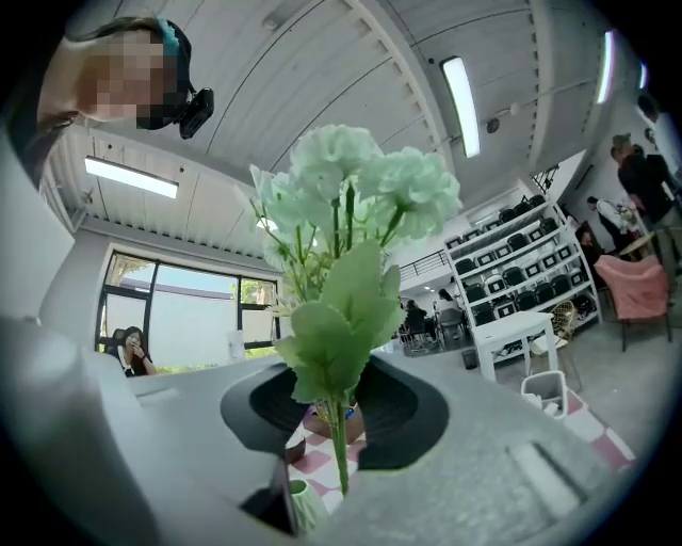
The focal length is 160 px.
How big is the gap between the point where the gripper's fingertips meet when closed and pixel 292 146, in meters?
1.955

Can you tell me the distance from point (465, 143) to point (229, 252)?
160.33 inches

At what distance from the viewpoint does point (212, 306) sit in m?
2.649

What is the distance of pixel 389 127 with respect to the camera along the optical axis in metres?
1.367

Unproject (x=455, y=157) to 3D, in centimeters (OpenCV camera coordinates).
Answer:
(170.1, -162.0, 173.1)

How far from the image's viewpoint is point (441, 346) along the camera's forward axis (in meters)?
2.914

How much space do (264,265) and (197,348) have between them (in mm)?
2152

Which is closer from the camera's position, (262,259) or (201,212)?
(201,212)

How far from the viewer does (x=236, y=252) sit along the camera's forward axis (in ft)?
9.753

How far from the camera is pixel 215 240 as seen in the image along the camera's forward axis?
2496mm

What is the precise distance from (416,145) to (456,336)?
11.856 feet

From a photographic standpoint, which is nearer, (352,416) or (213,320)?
(352,416)

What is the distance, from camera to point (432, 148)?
161.8 centimetres

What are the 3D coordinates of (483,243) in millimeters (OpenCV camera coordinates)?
(2332, -417, 2045)

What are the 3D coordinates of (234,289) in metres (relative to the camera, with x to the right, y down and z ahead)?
(-2.201, 0.426, 3.117)

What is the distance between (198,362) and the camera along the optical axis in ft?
6.807

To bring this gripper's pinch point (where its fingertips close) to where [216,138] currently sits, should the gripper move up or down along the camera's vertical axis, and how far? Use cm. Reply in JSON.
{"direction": "up", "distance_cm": 135.7}

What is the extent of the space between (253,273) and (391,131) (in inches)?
138.54

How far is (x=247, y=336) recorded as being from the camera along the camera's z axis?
3006 mm

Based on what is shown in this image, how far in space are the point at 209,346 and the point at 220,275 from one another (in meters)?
1.429

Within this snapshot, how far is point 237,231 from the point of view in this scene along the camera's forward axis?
96.44 inches

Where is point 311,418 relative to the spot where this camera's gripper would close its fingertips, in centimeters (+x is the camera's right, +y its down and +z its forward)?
(-7.0, 39.2, 27.0)

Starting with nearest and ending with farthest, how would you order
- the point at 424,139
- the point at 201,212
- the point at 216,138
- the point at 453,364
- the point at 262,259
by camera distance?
the point at 216,138 → the point at 424,139 → the point at 201,212 → the point at 453,364 → the point at 262,259

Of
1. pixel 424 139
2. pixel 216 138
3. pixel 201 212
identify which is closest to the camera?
pixel 216 138

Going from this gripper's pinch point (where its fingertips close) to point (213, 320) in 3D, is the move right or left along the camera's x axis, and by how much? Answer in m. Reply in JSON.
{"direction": "left", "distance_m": 2.360}

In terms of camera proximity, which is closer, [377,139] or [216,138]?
[216,138]

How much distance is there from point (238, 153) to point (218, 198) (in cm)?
74.3
